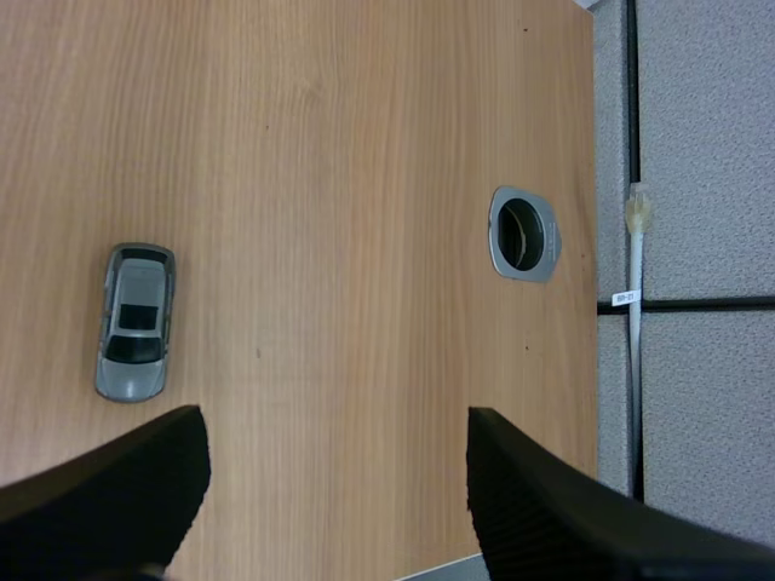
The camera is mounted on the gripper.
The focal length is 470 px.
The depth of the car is 19.2 cm.
